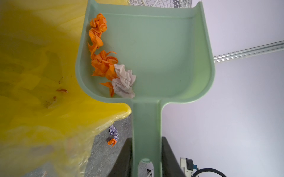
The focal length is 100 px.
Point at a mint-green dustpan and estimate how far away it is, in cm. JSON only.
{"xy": [161, 53], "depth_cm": 13.3}
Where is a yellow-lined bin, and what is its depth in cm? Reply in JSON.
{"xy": [38, 76], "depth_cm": 25.0}
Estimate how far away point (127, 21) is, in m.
0.14
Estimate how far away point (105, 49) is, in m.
0.13
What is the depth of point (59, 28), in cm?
23.4
